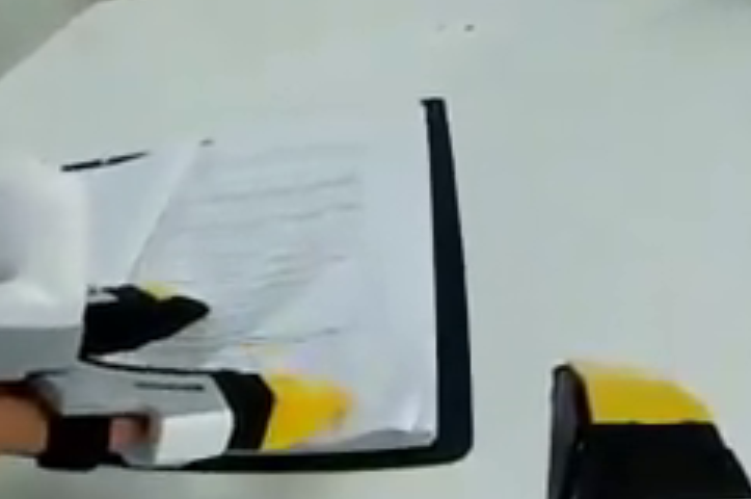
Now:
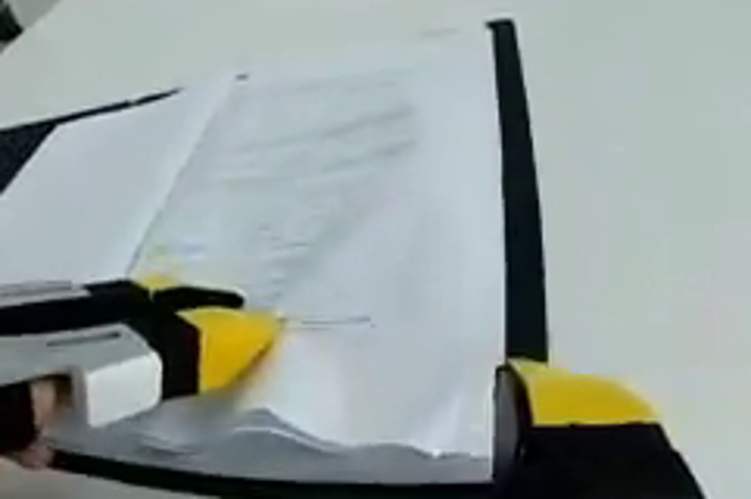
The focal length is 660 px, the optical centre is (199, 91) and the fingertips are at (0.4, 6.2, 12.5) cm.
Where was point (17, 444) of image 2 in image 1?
[86, 461]
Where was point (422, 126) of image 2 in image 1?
[366, 188]
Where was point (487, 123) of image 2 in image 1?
[421, 187]
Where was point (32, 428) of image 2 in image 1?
[107, 450]
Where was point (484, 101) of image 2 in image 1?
[418, 169]
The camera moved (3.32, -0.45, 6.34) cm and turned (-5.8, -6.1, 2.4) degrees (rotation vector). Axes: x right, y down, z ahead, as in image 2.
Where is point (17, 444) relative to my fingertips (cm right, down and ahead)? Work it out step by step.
Same point in image 1: (86, 461)
Lens distortion: too large to triangulate
Estimated depth ≈ 17.6 cm
Right of the camera ≈ -5.6 cm
Down from the camera ≈ 10.8 cm
From the fingertips = (right, down, depth) - fingertips = (-5.6, 10.8, 17.6) - (0.4, 6.2, 12.5) = (-6.0, 4.6, 5.1) cm
If I closed now, would that point be between the fingertips? no
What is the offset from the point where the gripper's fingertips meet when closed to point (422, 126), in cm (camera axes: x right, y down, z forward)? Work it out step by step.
Same point in image 1: (366, 188)
Lens distortion: too large to triangulate
Estimated depth ≈ 32.8 cm
Right of the camera ≈ 11.5 cm
Down from the camera ≈ 1.8 cm
From the fingertips = (right, down, depth) - fingertips = (11.5, 1.8, 32.8) - (0.4, 6.2, 12.5) = (11.1, -4.4, 20.3) cm
If I closed now, would that point be between the fingertips? no
